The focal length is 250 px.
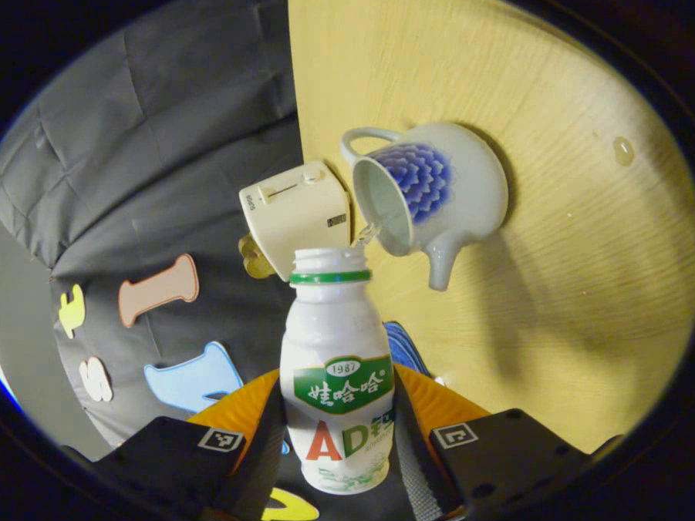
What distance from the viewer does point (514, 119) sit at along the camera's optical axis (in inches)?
2.77

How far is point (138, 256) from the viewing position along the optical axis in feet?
1.731

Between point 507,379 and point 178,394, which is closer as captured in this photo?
point 507,379

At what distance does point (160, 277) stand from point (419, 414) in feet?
2.273

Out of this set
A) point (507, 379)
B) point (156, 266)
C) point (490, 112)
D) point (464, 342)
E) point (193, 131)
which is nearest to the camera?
point (490, 112)

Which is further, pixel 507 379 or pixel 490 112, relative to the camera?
pixel 507 379

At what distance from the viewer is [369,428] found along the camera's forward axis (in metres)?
0.094

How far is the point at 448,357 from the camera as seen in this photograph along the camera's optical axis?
0.872 ft

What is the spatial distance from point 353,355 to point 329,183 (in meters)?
0.304

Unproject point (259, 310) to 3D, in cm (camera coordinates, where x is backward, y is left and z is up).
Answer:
(-52.2, 19.8, -12.8)

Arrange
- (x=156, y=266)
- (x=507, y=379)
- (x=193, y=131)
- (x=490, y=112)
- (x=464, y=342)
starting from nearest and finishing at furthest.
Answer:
(x=490, y=112)
(x=507, y=379)
(x=464, y=342)
(x=193, y=131)
(x=156, y=266)

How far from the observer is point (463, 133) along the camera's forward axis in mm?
88

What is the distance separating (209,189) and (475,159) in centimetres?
53.1

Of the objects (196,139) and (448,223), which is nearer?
(448,223)

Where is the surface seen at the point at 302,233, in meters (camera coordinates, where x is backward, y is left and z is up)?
(-0.361, 0.066, 0.047)

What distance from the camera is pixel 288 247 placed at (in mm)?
373

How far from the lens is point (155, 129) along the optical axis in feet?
1.200

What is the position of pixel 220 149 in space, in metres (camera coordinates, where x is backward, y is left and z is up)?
(-0.419, 0.261, 0.266)

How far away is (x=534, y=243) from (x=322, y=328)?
11.6 centimetres

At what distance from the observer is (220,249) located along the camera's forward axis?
0.558 m

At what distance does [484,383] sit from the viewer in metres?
0.199

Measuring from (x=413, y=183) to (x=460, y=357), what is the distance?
239mm

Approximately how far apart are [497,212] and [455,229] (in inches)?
0.99
